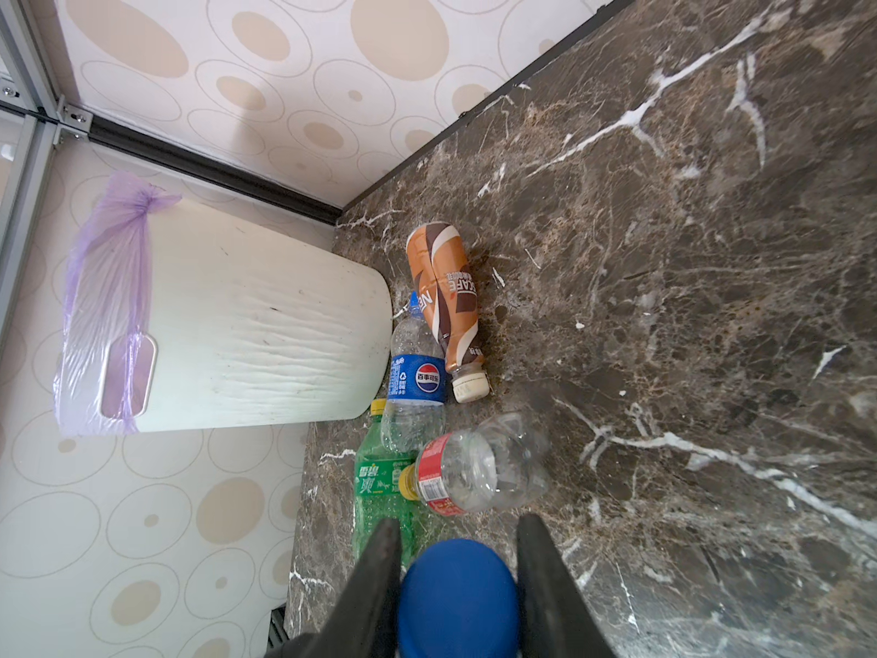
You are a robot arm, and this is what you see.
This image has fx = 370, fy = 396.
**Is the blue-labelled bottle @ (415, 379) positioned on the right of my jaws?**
No

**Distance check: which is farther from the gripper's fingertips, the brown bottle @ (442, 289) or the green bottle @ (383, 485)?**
The green bottle

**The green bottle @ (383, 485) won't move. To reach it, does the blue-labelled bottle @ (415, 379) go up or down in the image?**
Down

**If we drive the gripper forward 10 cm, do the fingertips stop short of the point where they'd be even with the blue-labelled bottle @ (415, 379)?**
Yes

